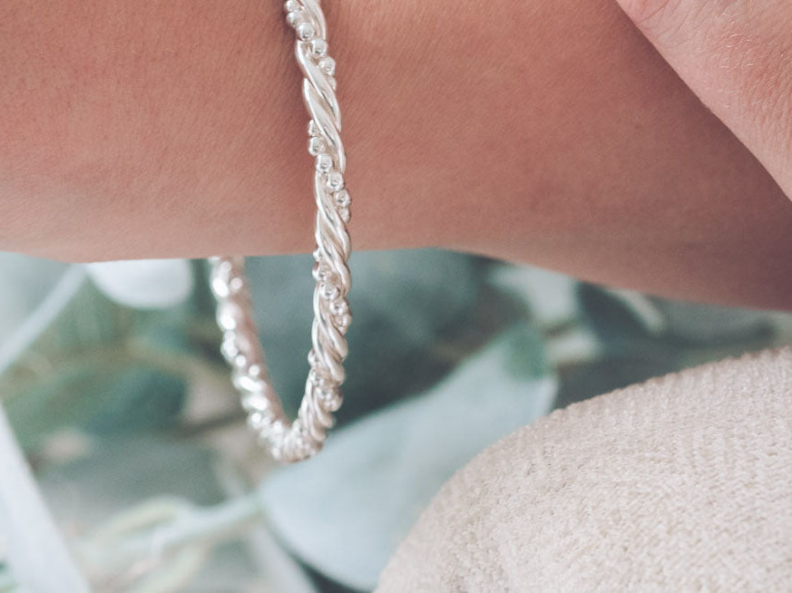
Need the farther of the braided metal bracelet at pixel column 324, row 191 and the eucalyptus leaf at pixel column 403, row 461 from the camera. the eucalyptus leaf
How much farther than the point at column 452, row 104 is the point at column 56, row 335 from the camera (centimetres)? 3.6 centimetres
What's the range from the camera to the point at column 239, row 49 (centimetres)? 15.5 centimetres
